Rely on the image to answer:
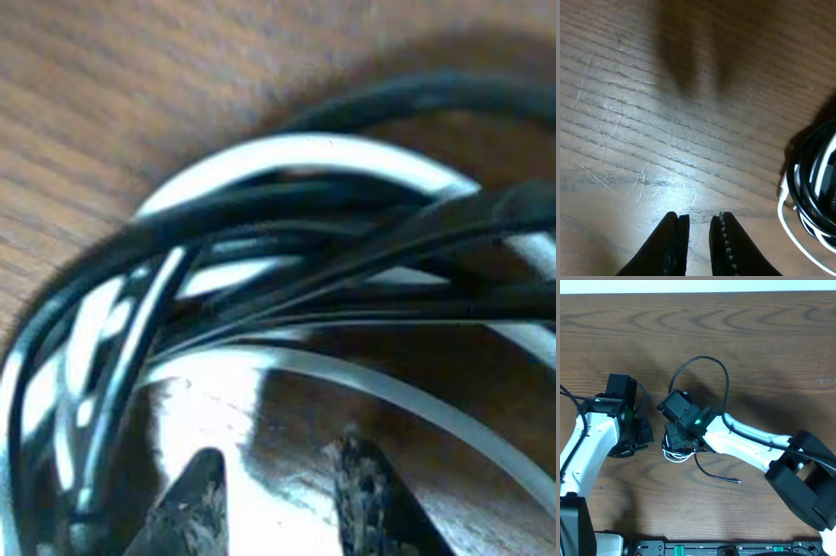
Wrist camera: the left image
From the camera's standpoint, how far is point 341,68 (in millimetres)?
96

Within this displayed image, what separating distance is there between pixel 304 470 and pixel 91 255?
4.3 centimetres

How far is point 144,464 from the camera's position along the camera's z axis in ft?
0.36

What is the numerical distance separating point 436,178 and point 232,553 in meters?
0.06

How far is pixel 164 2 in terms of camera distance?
99 mm

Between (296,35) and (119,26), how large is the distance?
0.083ft

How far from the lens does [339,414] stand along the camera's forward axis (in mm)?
103

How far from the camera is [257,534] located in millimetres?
109

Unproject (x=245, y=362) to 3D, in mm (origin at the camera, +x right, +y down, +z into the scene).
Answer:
(-4, 12, 103)

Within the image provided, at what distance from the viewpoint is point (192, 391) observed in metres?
0.11

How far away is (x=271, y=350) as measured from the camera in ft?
0.33

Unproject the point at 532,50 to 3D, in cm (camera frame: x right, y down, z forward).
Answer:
(3.1, -2.8, 9.0)

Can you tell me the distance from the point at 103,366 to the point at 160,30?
1.82 inches

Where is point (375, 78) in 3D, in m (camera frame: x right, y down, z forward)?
(0.013, -0.026, 0.095)

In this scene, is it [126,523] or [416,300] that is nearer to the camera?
[416,300]

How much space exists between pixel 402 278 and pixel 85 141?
5.0 centimetres

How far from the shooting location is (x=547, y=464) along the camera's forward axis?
0.317ft

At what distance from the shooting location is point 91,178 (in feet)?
0.35

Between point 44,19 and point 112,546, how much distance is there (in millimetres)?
76

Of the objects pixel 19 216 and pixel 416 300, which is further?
pixel 19 216
